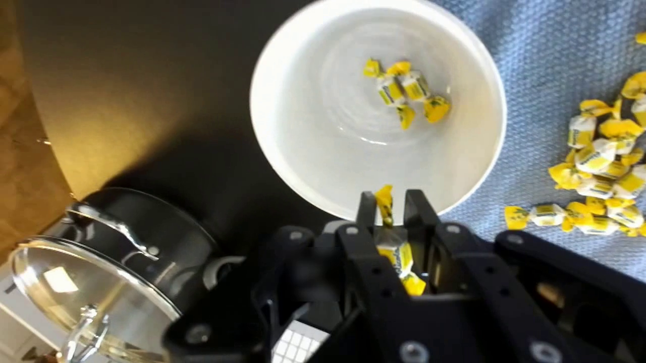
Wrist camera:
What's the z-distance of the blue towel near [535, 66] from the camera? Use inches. Roughly 10.0in.
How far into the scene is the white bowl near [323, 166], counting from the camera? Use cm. Roughly 29.6cm.
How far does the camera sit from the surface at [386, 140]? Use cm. Roughly 31.1cm.
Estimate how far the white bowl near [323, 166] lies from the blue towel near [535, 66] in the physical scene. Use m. Roughly 0.166m.
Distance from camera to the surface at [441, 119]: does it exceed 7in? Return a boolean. True
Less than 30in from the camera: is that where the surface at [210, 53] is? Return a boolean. True
